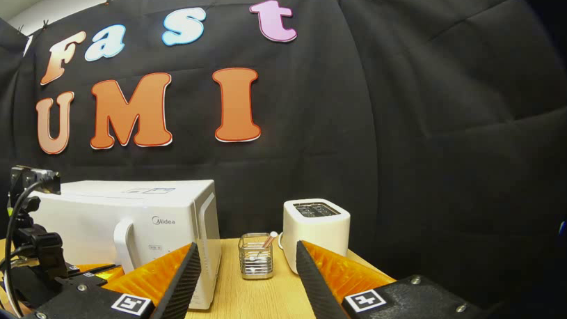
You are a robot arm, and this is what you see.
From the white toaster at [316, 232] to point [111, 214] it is 14.2 inches.
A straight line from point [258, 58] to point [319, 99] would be 11.2 inches long.
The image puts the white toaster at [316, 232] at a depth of 16.4 inches.
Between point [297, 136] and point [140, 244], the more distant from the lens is point [297, 136].
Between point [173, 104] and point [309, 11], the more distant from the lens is point [309, 11].
